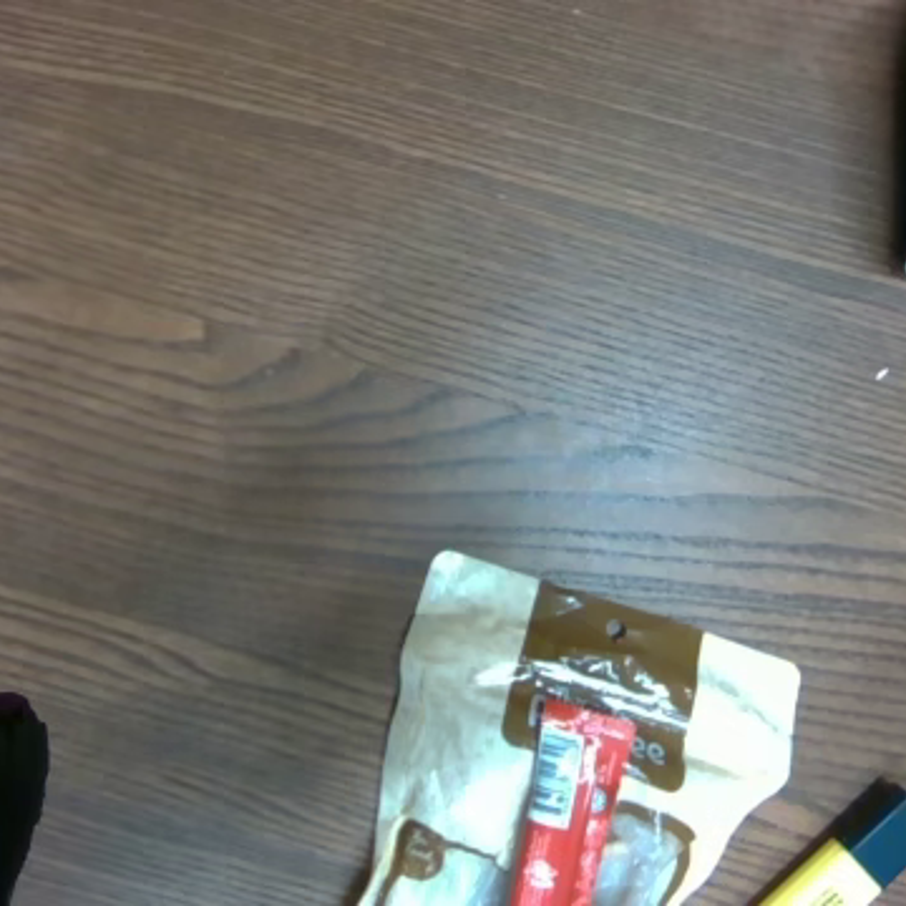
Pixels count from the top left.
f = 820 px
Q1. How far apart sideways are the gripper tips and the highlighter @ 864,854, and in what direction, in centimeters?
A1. right 15 cm

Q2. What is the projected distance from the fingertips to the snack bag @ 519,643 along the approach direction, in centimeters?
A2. approximately 18 cm

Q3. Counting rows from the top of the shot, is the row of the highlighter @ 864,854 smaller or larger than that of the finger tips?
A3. larger

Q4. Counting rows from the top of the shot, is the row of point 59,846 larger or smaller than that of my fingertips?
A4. larger

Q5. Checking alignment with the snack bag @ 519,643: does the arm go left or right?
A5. right

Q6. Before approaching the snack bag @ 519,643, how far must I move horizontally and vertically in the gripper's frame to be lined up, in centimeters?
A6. right 2 cm, down 13 cm

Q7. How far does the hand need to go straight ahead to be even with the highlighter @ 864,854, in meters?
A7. approximately 0.14 m

